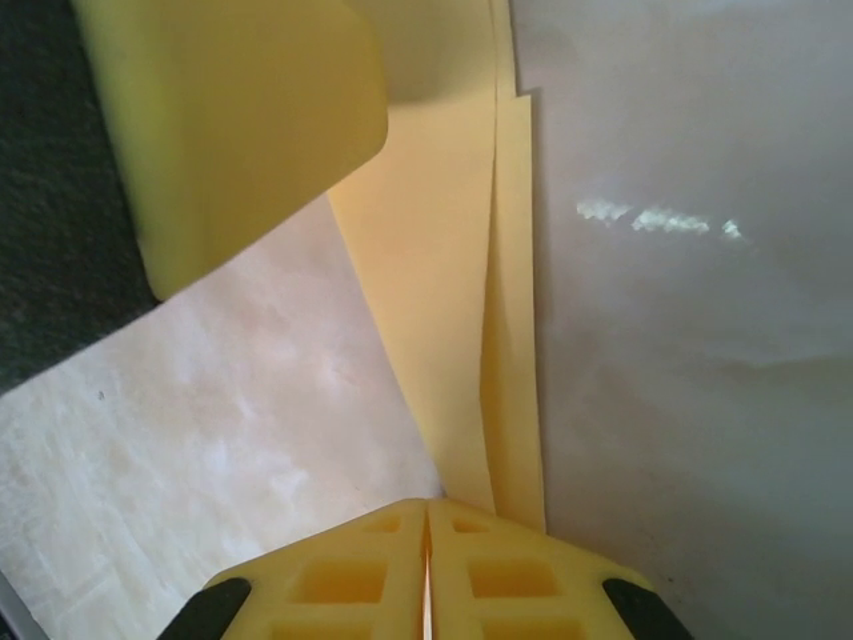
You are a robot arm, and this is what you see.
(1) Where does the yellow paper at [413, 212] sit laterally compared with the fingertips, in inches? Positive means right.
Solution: -0.1
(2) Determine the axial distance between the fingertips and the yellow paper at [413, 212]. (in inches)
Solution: 0.6
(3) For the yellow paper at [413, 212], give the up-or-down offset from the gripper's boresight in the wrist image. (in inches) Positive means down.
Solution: -2.0
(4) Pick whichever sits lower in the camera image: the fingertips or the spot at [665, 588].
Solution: the spot at [665, 588]
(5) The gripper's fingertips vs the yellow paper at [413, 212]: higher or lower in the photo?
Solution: lower
